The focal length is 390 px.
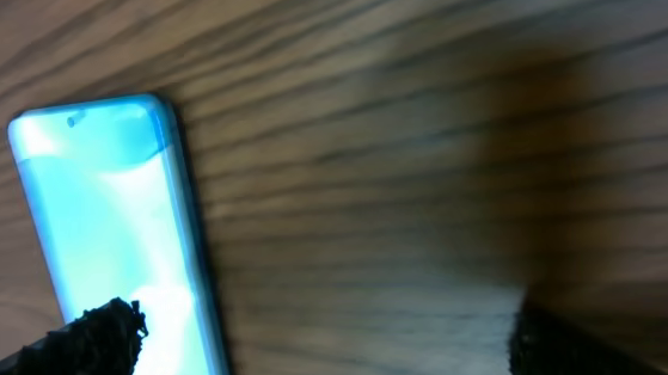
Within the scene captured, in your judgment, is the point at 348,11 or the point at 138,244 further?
the point at 138,244

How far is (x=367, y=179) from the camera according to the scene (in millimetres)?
101

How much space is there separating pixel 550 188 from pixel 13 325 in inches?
8.88

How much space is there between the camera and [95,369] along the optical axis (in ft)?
0.255

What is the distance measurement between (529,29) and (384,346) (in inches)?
3.54

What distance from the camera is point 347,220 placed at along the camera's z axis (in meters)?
0.106

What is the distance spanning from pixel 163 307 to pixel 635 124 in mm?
137

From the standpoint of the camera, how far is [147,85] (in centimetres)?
11.6

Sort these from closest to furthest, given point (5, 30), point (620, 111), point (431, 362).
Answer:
1. point (620, 111)
2. point (431, 362)
3. point (5, 30)

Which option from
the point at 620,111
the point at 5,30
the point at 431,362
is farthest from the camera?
the point at 5,30

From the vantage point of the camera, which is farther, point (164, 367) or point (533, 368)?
point (164, 367)

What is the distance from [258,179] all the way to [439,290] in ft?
0.191

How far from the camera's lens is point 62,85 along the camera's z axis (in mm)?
128

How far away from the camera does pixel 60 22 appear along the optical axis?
0.121m

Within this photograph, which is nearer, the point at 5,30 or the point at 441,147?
the point at 441,147

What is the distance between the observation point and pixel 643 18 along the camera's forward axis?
0.073m

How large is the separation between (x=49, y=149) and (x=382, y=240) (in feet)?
0.366

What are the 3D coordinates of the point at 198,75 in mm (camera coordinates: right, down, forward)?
(-38, -32, 109)

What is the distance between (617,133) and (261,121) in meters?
0.084

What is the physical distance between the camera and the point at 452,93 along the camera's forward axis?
0.088 m

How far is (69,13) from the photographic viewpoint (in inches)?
4.68

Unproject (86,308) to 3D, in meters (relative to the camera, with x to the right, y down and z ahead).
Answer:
(-0.091, 0.045, 0.142)

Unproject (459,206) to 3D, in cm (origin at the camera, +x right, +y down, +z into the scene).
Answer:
(3.1, 0.5, 9.5)
